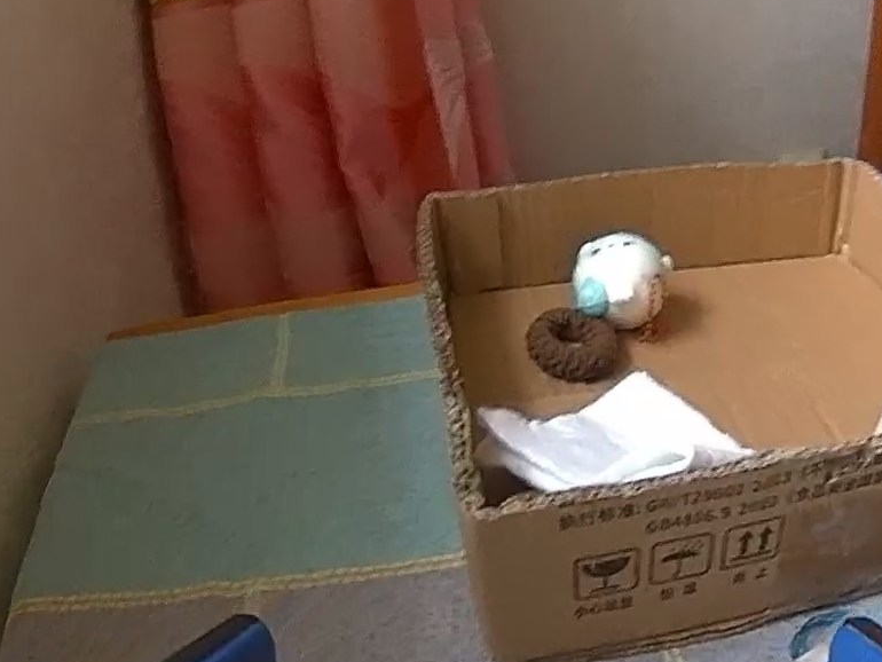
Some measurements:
Input: Suppose the fingers open to 0.8 inches. Is the plush bird too wide to slip between them? Yes or no?
Output: yes
Input: Which direction must the plush bird be moved, horizontally, to be centred in the photograph?
Output: left
